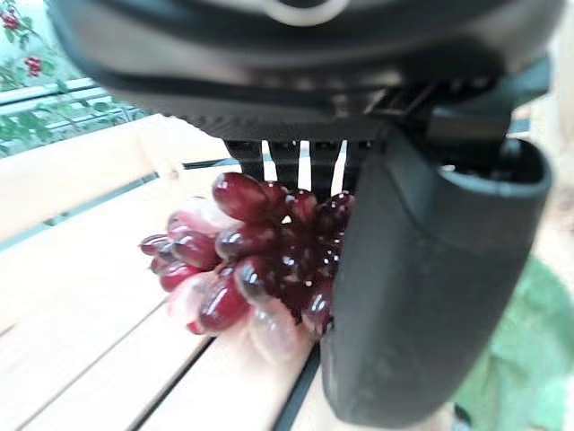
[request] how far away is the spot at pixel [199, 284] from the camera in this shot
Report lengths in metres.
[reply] 0.131 metres
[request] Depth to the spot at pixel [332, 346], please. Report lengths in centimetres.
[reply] 8.2 centimetres
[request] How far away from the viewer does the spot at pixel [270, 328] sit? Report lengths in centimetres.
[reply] 11.9 centimetres
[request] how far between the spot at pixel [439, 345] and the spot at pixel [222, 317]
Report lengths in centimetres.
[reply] 8.9 centimetres
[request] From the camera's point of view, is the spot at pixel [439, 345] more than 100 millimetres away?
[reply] no
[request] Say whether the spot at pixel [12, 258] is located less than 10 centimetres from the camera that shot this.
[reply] no
